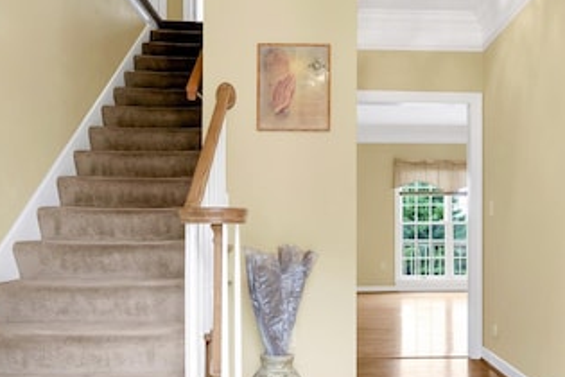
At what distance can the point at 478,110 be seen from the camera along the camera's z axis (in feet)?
15.5

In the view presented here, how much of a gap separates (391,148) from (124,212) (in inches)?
279

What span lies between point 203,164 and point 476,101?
115 inches

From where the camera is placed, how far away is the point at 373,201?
997 cm

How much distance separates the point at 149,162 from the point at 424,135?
6725mm

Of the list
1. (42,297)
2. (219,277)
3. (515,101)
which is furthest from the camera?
(515,101)

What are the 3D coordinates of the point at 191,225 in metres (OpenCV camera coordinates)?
(-0.33, 0.14, 2.26)

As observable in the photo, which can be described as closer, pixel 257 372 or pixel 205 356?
pixel 205 356

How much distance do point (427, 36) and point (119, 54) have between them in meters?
2.38

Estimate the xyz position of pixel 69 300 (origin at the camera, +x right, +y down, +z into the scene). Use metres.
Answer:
(-1.02, 0.55, 3.02)

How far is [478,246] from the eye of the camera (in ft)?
15.4

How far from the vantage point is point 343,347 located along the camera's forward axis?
10.9ft

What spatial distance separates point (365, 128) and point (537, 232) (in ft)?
21.2

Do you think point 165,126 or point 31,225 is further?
point 165,126

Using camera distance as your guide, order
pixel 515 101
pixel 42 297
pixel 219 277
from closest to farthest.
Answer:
pixel 219 277, pixel 42 297, pixel 515 101

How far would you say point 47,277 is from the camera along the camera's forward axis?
3.30 metres

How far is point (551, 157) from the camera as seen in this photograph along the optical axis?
331 centimetres

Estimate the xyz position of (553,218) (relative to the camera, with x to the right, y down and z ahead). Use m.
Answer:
(1.53, 0.17, 3.25)

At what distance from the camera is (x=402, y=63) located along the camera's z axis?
15.5 ft

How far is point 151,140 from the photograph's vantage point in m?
4.27

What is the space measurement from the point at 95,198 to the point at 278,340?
1.49 m

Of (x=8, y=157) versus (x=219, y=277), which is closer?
(x=219, y=277)

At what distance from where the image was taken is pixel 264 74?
11.4 ft
